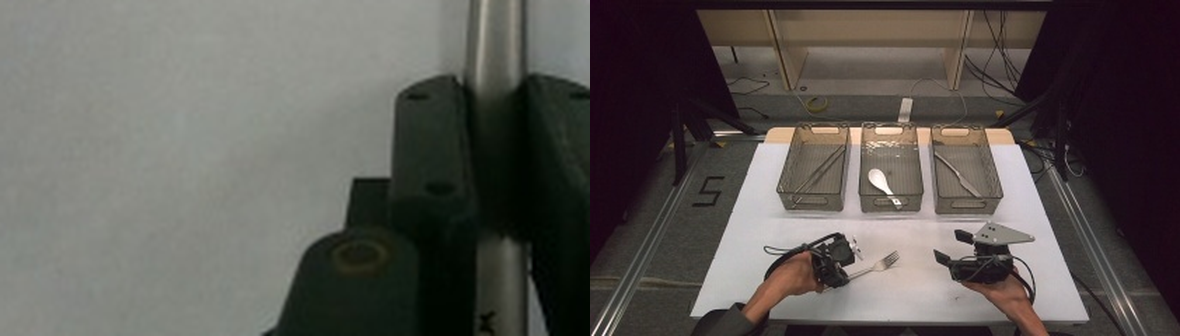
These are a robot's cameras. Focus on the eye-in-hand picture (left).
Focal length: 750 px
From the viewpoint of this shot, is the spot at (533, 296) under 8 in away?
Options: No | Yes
Yes
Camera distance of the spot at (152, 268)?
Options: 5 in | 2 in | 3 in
5 in
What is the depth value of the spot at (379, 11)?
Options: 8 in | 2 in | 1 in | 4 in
4 in
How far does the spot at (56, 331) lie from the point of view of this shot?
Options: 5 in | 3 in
5 in
